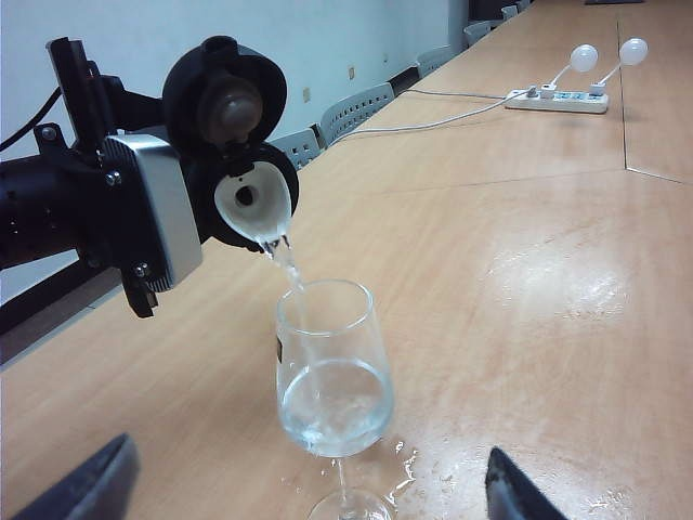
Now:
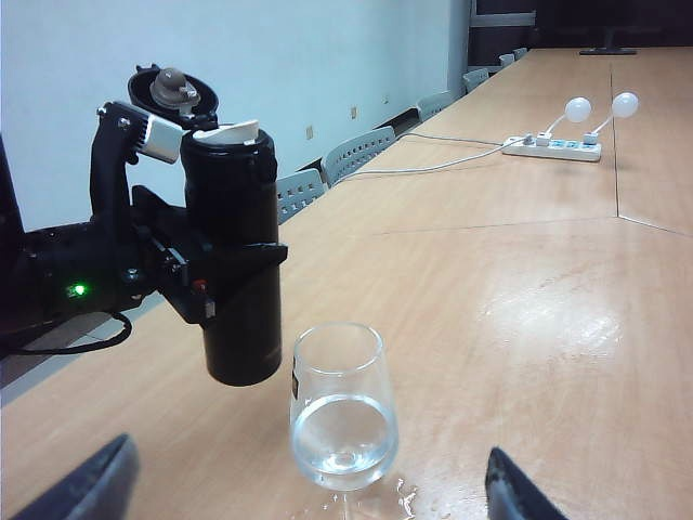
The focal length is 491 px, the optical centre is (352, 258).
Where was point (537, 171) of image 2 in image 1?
[541, 125]
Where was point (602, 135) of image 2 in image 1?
[609, 85]
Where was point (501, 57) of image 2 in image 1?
[503, 10]
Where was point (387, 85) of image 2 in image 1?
[385, 42]
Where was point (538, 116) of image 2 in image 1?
[542, 68]
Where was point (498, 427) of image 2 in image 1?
[501, 386]
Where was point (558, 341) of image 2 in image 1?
[563, 298]
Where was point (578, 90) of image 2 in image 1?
[584, 39]
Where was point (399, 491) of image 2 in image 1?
[398, 454]
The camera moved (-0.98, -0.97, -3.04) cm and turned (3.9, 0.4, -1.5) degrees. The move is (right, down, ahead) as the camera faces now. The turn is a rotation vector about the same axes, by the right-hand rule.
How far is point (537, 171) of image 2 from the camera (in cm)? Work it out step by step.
Match in image 1: (541, 125)
Lens distortion: small
Corrected for the turn = (541, 125) rotated by (-3.9, -0.4, 1.5) degrees = (537, 165)
Parallax in y = 165 − 171 = -6 px, too small to triangulate
Depth by eye ≈ 138.9 cm
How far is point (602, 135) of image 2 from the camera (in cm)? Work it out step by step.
Match in image 1: (609, 85)
Lens distortion: small
Corrected for the turn = (609, 85) rotated by (-3.9, -0.4, 1.5) degrees = (603, 129)
Parallax in y = 129 − 135 = -6 px, too small to triangulate
Depth by eye ≈ 173.7 cm
